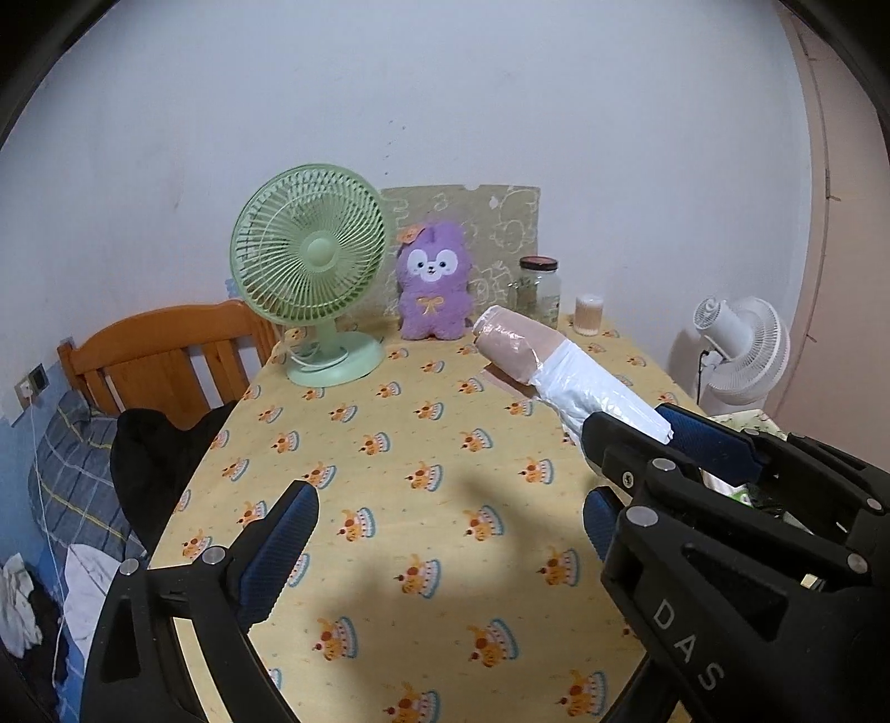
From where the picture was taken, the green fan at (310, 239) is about 356 mm away.
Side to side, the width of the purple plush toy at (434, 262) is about 127 mm.
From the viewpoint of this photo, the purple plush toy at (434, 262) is 582 mm away.
